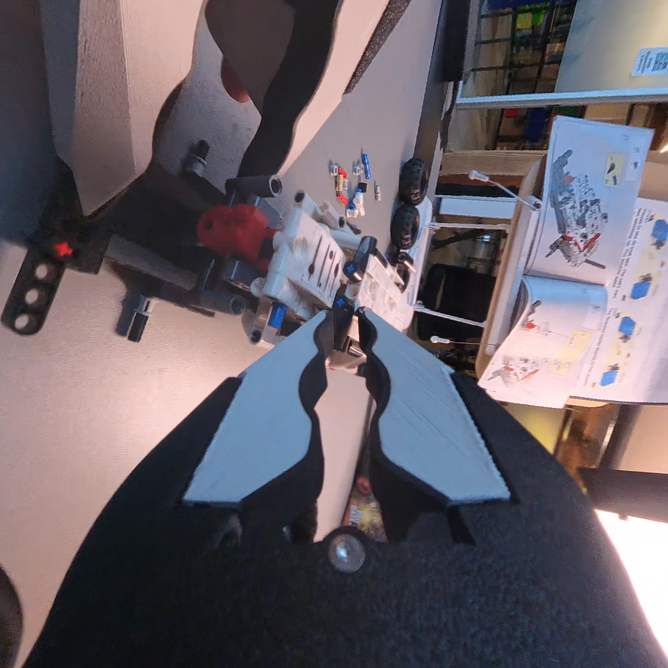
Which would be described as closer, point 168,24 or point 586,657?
point 586,657

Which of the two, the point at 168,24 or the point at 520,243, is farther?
the point at 520,243

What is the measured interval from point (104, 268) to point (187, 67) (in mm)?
85

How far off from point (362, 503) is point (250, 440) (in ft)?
1.64

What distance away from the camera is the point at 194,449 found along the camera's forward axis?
0.243ft

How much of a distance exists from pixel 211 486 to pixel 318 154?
0.792ft

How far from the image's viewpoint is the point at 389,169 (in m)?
0.38

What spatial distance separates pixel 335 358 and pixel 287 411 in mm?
75

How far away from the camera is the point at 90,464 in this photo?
0.463 ft

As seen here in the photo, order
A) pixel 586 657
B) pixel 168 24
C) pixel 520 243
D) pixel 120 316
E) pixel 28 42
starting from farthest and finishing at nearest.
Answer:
1. pixel 520 243
2. pixel 120 316
3. pixel 28 42
4. pixel 168 24
5. pixel 586 657

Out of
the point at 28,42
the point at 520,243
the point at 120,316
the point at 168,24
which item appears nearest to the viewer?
the point at 168,24

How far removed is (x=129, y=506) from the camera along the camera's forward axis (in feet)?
0.21

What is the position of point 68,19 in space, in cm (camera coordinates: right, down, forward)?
(-4.8, -5.7, 6.4)

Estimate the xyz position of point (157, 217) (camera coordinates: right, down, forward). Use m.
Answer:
(-0.068, -0.044, 0.131)

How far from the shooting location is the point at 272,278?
4.42 inches

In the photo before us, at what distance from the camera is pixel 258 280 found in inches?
4.80

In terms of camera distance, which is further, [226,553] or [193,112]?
[193,112]

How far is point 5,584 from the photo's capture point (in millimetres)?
114

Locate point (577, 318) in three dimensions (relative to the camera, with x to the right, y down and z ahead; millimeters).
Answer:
(330, -20, 424)

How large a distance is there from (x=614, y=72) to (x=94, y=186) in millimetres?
4629

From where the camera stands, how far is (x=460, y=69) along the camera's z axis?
0.48m

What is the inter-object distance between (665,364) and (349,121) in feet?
1.91

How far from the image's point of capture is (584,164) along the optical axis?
404 mm
